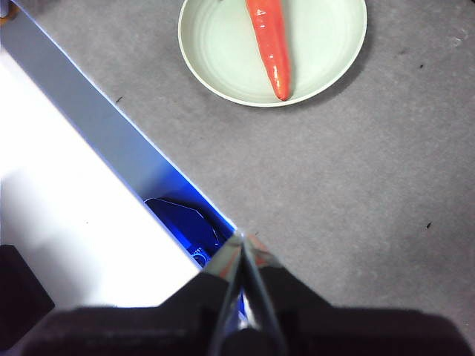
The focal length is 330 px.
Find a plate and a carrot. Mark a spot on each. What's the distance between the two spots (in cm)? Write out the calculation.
Plate: pixel (325, 30), depth ≈ 36.9 cm
Carrot: pixel (266, 14), depth ≈ 34.6 cm
Gap in the image plane ≈ 6.7 cm
Depth gap = 36.9 - 34.6 = 2.3 cm
Straight-line distance = sqrt(gap in the image plane^2 + depth gap^2) = sqrt(6.7^2 + 2.3^2) = 7.1 cm
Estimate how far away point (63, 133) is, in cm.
37.7
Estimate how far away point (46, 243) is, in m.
0.35
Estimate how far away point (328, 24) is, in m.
0.37
